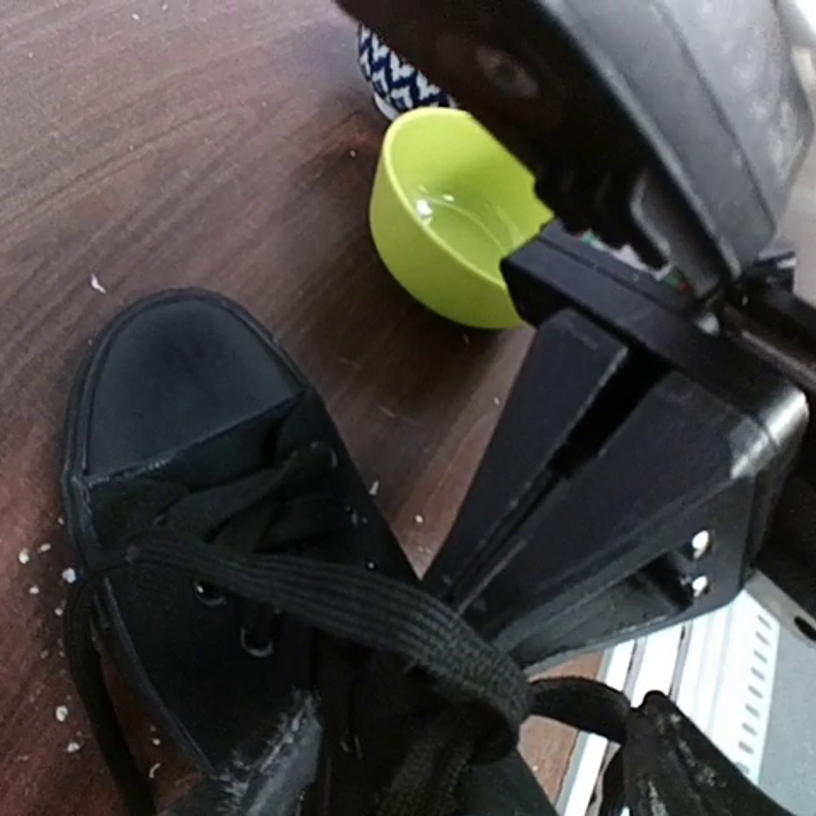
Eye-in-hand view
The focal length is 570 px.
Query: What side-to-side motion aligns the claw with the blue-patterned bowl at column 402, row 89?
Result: 1.5 inches left
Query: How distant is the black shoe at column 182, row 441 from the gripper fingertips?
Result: 3.8 inches
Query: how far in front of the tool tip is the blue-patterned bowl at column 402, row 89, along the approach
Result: 9.4 inches
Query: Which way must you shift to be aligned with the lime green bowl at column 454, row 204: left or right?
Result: Left
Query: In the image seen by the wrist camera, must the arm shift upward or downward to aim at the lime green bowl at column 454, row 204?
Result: Up
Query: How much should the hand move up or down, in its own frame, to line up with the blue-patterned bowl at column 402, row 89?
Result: 5.4 inches up
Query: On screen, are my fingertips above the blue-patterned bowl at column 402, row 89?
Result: No
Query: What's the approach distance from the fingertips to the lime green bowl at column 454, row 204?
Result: 9.1 inches
